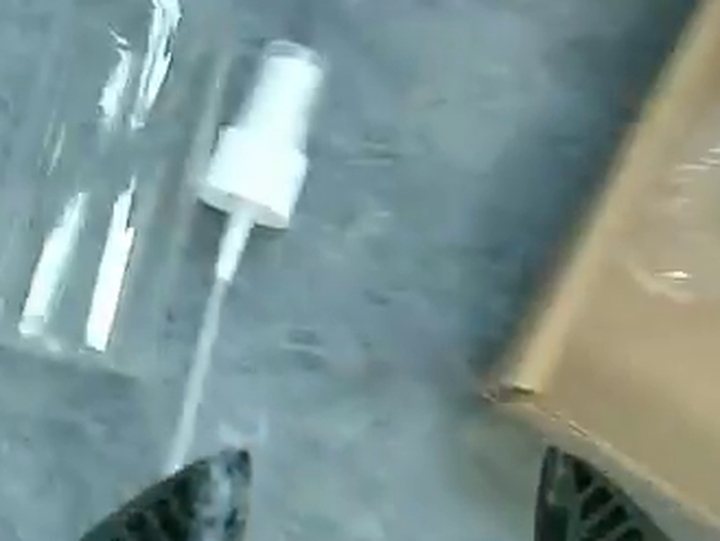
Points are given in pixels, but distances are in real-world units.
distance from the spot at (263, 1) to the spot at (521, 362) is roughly 121 millimeters
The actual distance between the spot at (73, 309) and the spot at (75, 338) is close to 7 millimeters.
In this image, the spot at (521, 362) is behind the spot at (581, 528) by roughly 91 millimeters.
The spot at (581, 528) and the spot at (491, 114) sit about 161 millimeters from each other.
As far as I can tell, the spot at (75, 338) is 241 millimeters from the camera.
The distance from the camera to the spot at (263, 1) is 258 millimeters.
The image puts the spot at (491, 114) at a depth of 255 millimeters.
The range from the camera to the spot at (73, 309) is 242 millimeters.
